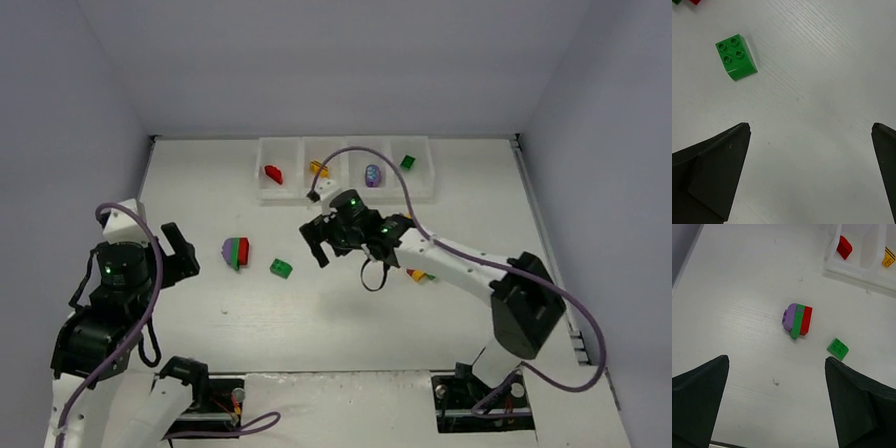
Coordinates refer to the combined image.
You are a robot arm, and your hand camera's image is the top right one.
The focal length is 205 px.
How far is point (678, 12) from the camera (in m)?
0.260
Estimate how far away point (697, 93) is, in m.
0.263
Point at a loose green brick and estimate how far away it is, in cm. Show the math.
Position in the image: (736, 57)
Opposite edges: (728, 38), (744, 76)
Size in pixels = sqrt((744 - 728)^2 + (76 - 38)^2) = 41 px
Real size ≈ 4.8 cm
Distance = focal length * real size / size in pixels = 205 * 4.8 / 41 = 24.0 cm
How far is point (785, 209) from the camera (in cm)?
26.6
